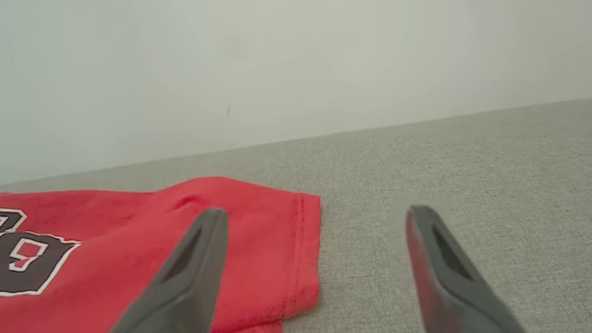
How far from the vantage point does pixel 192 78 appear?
62.8 centimetres

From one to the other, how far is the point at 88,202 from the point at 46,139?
1.304ft

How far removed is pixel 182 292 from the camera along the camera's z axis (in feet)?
0.275

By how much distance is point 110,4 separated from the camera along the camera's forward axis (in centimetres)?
60.0

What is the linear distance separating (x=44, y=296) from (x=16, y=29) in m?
0.511

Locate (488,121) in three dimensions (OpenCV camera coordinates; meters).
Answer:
(0.197, -0.046, 0.449)

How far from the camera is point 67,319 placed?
0.228 m

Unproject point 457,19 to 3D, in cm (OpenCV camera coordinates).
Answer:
(20.7, -18.8, 57.4)

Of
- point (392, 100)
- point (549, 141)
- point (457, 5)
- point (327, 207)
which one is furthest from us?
point (392, 100)

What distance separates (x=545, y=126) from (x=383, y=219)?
217 millimetres

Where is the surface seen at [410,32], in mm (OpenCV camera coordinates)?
(150, -173, 584)

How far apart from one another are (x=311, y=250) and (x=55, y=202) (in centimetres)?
19.5

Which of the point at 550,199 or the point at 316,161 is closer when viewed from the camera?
the point at 550,199

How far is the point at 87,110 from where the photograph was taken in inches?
25.84

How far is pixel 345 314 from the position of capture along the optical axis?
240 mm

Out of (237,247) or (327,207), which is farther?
(327,207)

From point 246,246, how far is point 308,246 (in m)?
0.039

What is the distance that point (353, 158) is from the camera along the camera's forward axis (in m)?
0.409

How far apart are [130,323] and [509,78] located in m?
0.627

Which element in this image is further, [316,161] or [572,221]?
[316,161]

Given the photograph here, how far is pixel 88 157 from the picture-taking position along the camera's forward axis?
26.92 inches

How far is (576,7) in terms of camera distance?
55.6cm

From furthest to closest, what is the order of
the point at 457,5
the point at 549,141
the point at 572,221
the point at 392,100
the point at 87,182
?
the point at 392,100, the point at 457,5, the point at 87,182, the point at 549,141, the point at 572,221
